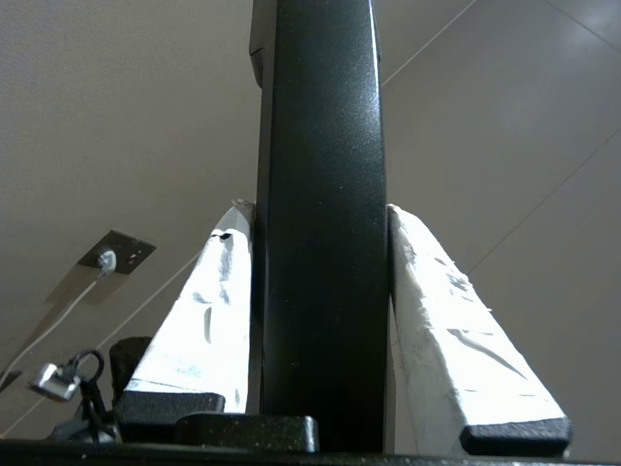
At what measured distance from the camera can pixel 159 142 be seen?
26.13 inches

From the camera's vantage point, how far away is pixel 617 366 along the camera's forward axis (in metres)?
0.932

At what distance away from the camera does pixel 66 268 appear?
705mm

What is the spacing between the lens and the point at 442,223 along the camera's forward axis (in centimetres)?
102.4

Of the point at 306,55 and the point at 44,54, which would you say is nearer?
the point at 306,55

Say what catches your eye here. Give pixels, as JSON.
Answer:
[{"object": "handset", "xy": [321, 161]}]

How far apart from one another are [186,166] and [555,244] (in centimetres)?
81.6

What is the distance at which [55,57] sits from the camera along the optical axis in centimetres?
42.8

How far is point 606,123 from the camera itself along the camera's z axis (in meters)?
1.015

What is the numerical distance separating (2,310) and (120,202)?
25.3 centimetres

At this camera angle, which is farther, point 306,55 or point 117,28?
point 117,28

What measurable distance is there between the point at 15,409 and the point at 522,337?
3.769 ft

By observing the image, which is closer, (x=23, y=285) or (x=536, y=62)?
(x=23, y=285)

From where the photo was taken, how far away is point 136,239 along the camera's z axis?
32.34 inches

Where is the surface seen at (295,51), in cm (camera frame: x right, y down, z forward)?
(-0.4, -5.0, 11.9)

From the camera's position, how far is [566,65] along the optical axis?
104.8 centimetres

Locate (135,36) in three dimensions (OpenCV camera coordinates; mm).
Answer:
(-206, -231, 488)

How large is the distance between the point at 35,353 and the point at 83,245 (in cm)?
30.0
